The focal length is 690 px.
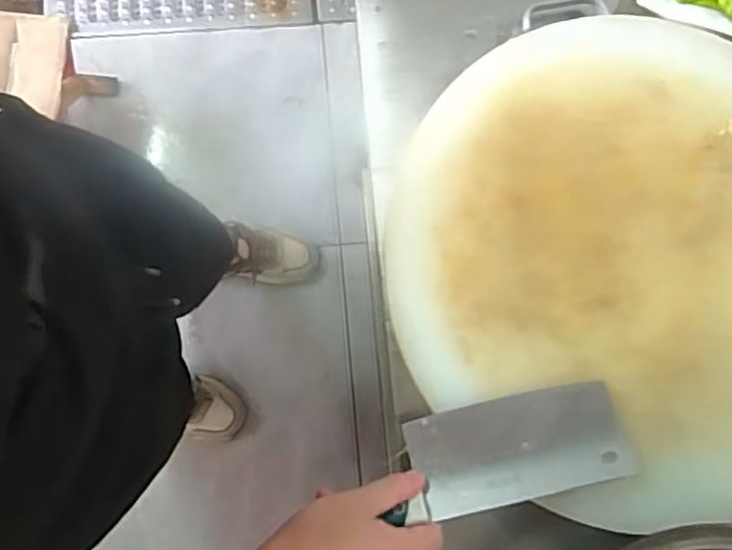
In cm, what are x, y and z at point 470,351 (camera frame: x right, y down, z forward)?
(9.1, 6.6, 61.4)

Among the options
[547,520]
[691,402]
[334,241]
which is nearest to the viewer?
[691,402]

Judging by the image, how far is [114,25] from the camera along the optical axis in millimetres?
1476

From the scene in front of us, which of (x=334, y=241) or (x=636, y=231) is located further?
(x=334, y=241)

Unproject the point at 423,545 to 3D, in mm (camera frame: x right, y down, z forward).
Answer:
(43, 201, 538)

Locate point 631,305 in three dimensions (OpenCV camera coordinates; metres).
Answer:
(0.240, 0.027, 0.634)

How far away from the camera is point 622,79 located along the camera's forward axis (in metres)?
0.65

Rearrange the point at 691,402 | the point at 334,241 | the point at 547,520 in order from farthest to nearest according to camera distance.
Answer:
the point at 334,241, the point at 547,520, the point at 691,402

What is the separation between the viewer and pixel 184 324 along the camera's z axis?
1390mm

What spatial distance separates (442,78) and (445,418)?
0.32 meters

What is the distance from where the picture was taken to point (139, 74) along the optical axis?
1481 mm

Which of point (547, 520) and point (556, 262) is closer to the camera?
point (556, 262)

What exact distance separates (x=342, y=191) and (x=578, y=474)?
0.97 metres

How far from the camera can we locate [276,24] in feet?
4.96

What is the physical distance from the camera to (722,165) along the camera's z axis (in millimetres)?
645

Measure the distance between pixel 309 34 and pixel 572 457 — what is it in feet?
3.92

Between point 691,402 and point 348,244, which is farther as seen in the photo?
point 348,244

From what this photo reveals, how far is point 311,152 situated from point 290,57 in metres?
0.23

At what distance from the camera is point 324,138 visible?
58.60 inches

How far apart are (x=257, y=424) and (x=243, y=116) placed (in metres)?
0.65

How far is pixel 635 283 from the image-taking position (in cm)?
63.6

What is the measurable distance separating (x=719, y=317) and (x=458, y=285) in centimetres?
23.9

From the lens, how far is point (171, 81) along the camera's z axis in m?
1.49
